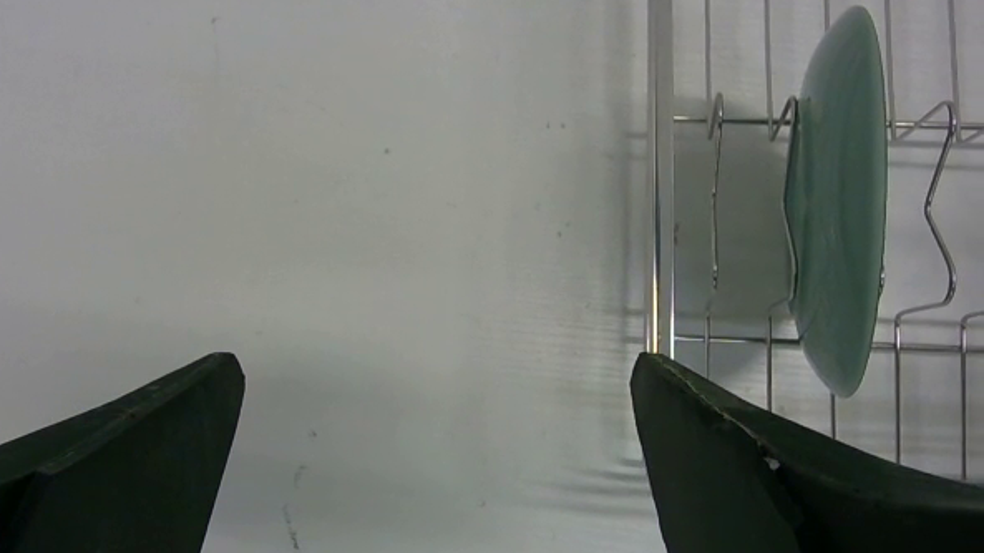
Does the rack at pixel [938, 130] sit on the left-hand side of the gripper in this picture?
no
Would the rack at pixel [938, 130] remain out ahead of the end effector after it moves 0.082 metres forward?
yes
